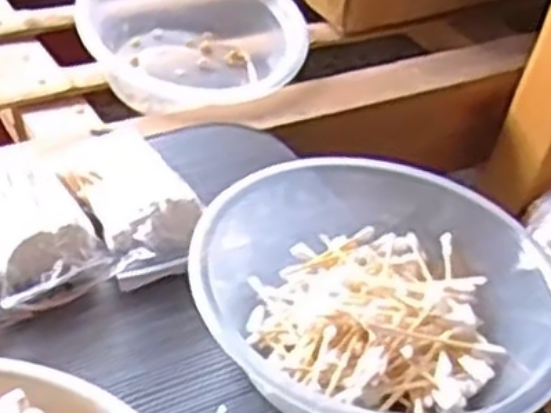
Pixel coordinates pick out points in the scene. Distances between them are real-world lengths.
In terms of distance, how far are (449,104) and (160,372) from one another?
352 mm

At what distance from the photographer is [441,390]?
1.475ft

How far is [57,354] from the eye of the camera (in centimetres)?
46.3

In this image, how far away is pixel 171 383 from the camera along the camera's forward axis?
1.493ft

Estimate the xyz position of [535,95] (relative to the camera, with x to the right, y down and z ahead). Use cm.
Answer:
(17.9, -7.7, 70.4)

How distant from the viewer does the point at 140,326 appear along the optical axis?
477mm

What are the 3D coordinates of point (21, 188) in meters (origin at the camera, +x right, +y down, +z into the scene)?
(-0.137, -0.010, 0.494)

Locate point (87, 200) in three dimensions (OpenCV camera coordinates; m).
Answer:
(-0.103, -0.003, 0.509)

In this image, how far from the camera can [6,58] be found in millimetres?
729

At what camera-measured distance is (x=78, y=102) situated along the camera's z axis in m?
0.691

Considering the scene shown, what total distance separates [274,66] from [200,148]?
147mm

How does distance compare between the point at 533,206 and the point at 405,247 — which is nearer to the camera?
the point at 405,247

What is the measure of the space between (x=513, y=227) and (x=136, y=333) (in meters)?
0.193

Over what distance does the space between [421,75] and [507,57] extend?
0.067m

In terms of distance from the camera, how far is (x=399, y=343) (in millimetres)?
456

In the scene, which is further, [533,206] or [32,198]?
[533,206]

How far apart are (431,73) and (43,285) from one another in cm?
37.8

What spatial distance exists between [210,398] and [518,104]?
378mm

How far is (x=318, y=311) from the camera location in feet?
1.533

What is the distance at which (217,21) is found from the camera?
73.9cm
